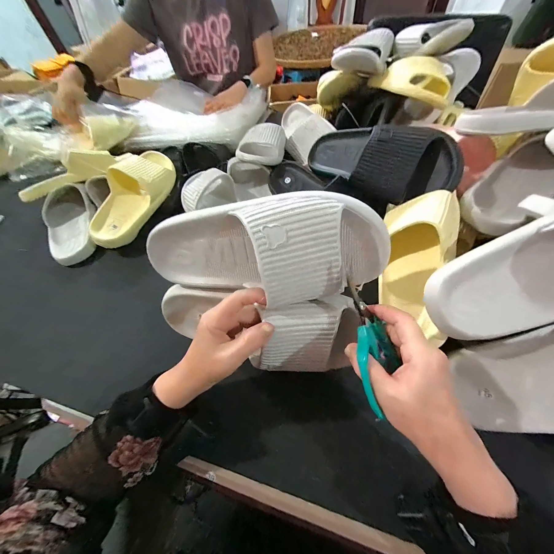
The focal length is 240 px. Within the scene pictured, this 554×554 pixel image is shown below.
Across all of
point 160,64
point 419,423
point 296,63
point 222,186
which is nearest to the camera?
point 419,423

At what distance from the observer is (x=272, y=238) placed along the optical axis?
8.80 inches

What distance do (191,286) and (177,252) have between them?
0.05 meters

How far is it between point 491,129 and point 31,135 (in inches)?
45.67

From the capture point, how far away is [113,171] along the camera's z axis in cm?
46.1

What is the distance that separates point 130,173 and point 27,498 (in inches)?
19.63

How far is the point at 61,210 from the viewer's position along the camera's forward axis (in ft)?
1.87

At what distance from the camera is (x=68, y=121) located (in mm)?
706

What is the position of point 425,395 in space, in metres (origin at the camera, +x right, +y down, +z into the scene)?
(0.123, 0.097, 0.195)

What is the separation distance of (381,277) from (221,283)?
237 mm

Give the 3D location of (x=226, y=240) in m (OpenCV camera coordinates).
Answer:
(-0.060, -0.043, 0.278)

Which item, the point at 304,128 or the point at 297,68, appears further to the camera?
the point at 297,68

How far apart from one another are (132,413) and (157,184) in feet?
1.47

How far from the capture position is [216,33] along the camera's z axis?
2.726 ft

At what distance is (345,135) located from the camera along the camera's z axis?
47.5 centimetres

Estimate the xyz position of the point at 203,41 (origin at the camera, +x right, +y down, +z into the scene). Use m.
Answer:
(-0.262, -0.839, 0.840)

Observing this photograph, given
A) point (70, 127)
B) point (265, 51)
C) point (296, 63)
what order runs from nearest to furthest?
point (70, 127) → point (265, 51) → point (296, 63)

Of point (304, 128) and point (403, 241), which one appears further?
point (304, 128)

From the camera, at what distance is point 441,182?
1.105 ft

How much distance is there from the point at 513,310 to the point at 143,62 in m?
2.44

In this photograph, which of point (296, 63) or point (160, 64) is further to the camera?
point (296, 63)

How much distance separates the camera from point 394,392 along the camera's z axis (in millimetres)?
201

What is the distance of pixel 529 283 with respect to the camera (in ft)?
0.82
